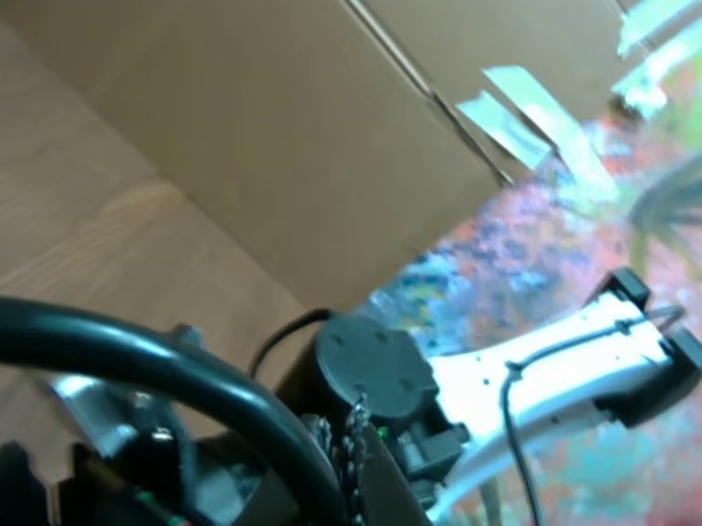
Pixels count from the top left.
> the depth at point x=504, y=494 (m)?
about 1.238 m
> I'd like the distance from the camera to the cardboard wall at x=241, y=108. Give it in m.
about 0.890 m
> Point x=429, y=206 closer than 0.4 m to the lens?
no
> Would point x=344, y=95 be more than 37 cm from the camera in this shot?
yes
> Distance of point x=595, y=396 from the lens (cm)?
about 41.9 cm
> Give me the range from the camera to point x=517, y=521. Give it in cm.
about 126.4 cm
